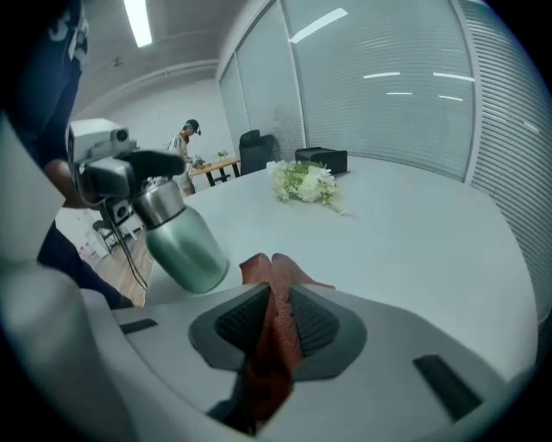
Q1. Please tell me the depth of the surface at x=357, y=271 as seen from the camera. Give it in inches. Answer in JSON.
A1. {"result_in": 5.3}

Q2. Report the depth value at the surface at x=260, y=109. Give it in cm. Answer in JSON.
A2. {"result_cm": 129.2}

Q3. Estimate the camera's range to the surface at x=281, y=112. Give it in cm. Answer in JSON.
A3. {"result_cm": 106.7}

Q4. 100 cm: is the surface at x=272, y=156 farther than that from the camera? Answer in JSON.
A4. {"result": true}

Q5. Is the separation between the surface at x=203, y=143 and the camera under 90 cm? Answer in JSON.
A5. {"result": false}

